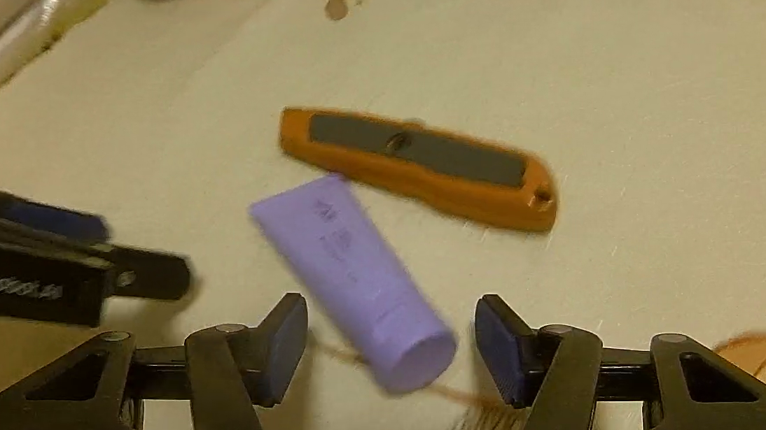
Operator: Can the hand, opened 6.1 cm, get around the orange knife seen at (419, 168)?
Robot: Yes.
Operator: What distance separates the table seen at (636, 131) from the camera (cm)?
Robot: 23.1 cm.
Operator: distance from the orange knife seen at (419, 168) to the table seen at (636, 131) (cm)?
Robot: 10.9 cm.
